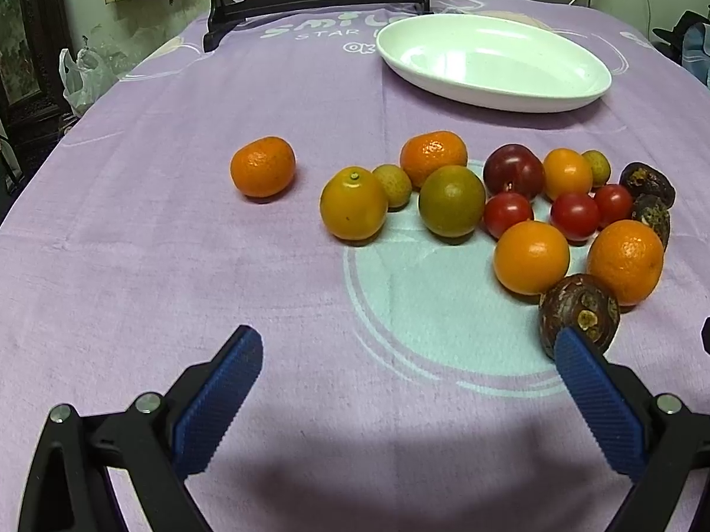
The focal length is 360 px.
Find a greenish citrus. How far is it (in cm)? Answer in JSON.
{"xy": [450, 201], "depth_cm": 18.8}
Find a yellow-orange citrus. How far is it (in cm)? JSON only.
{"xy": [353, 204], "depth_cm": 18.3}
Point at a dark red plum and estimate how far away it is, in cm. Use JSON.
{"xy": [513, 172], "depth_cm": 20.5}
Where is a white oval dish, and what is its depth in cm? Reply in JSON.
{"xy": [492, 59], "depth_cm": 38.1}
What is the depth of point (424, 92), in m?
0.323
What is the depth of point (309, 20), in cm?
48.7
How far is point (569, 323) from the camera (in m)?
0.143
